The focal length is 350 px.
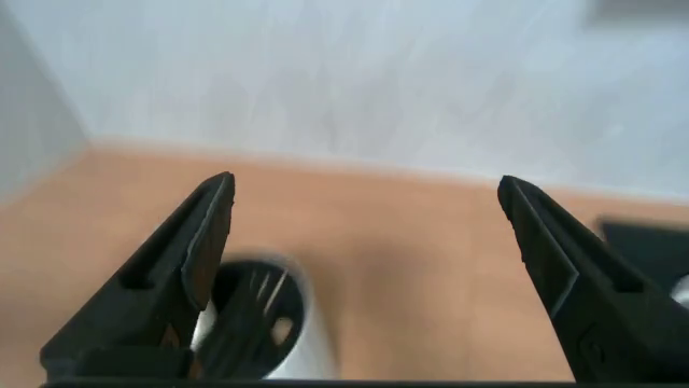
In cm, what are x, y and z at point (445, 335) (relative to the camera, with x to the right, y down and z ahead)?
(15.1, 20.8, 51.4)

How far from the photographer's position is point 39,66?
2.961ft

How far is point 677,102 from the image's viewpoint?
0.54 m

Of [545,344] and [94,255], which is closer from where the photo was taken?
[545,344]

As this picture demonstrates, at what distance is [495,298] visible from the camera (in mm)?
555

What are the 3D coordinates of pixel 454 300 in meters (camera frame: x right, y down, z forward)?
(0.180, 0.170, 0.562)

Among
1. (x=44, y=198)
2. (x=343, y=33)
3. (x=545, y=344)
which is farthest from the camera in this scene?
(x=44, y=198)

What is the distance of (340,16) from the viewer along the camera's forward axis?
61.2 cm

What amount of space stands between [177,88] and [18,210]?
53.4 cm

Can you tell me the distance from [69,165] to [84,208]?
0.17 m

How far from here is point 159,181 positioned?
3.079ft

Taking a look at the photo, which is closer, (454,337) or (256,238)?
(454,337)

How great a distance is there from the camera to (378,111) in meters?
0.70

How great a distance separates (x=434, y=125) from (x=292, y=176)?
360mm

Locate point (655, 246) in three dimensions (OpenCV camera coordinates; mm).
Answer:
(534, 89, 592)

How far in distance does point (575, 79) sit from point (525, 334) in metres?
0.41

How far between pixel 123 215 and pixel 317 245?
1.727 feet

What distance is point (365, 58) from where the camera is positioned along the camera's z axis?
645mm

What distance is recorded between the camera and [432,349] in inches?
19.59

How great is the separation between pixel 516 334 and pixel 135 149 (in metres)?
1.06

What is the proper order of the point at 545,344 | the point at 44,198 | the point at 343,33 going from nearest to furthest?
the point at 545,344 < the point at 343,33 < the point at 44,198

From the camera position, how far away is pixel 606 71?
539 mm
